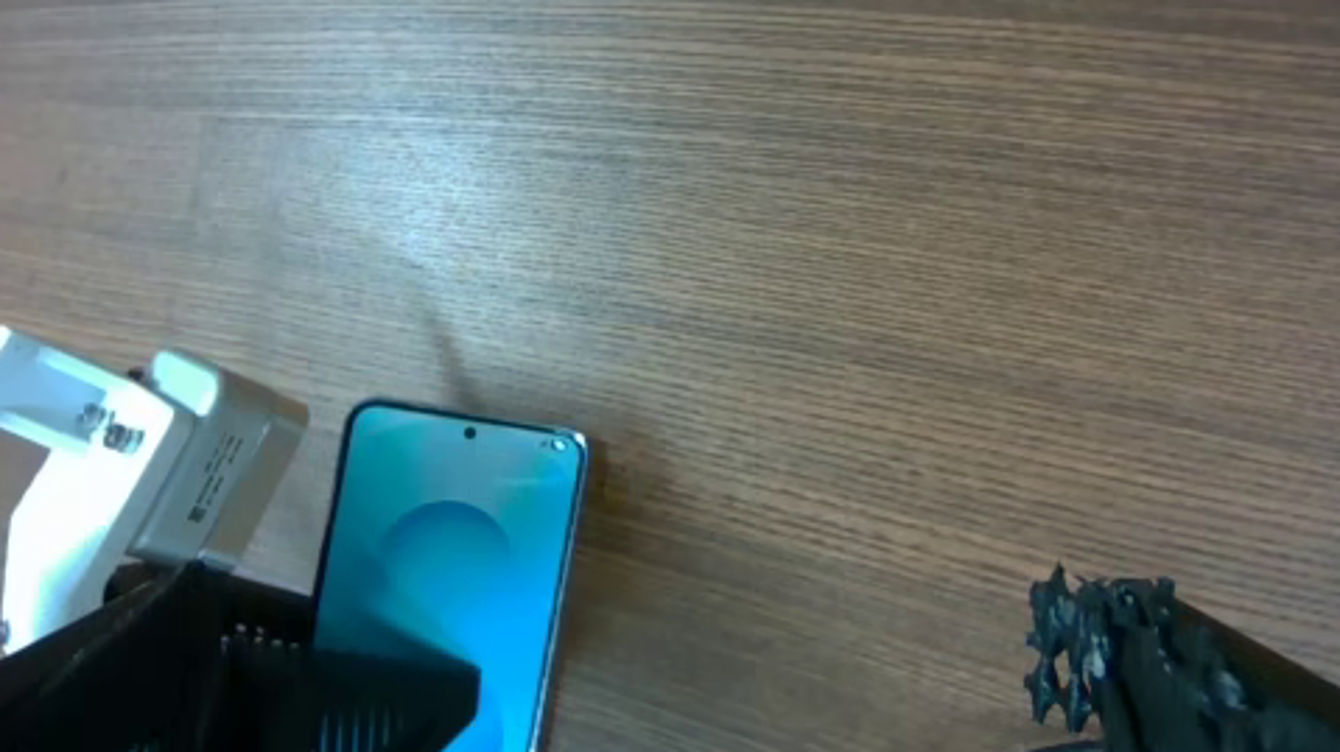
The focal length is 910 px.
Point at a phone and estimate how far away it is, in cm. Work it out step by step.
Location: (457, 485)
Edges: (317, 580), (554, 622)
Span in pixels = sqrt((554 - 317)**2 + (622 - 580)**2) = 241 px
Actual span ~ 6.8 cm
Depth = focal length * actual span / span in pixels = 910 * 6.8 / 241 = 25.7 cm
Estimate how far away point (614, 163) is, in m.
0.28
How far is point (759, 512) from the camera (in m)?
0.26
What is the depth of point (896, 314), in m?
0.25
